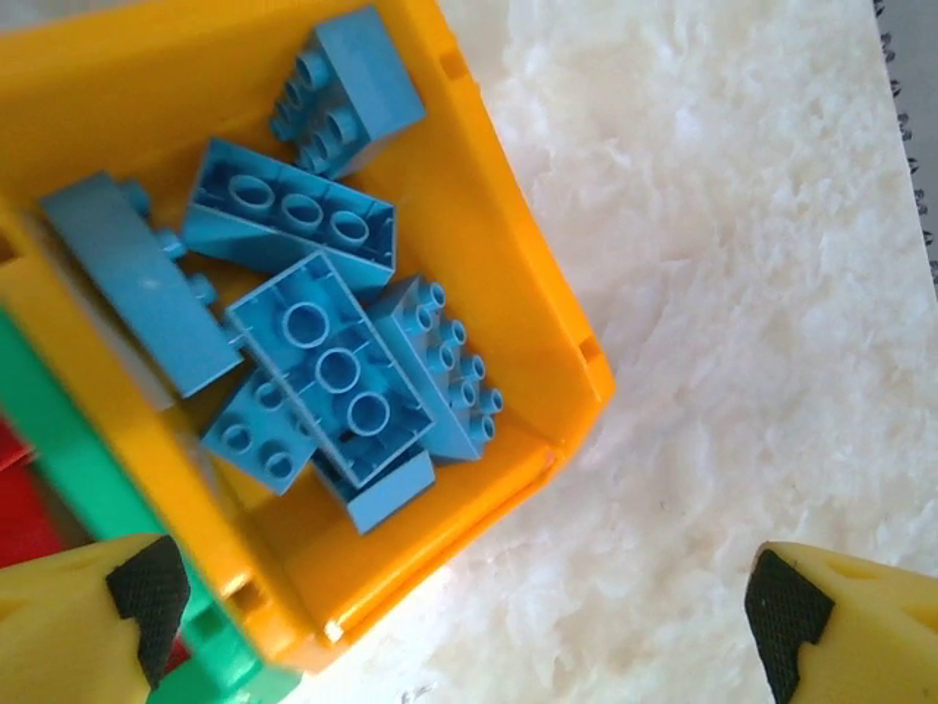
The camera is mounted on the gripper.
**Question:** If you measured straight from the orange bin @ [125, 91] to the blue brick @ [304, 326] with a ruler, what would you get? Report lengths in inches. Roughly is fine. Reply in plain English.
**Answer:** Measured point to point, the orange bin @ [125, 91] and the blue brick @ [304, 326] are 3 in apart.

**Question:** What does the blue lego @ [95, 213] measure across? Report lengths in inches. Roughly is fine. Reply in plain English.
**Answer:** A gripper closing on the blue lego @ [95, 213] needs an opening of about 1 in.

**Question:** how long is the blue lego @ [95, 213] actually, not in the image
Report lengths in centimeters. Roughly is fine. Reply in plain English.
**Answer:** Lengthwise, the blue lego @ [95, 213] comes in at around 6 cm.

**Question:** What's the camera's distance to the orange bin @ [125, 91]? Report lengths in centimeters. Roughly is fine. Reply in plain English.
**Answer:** The depth of the orange bin @ [125, 91] is 13 cm.

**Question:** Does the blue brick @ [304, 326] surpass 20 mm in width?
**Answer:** yes

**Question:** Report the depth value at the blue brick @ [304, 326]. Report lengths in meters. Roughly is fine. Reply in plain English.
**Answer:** Looking through the camera, the blue brick @ [304, 326] is about 0.17 m away.

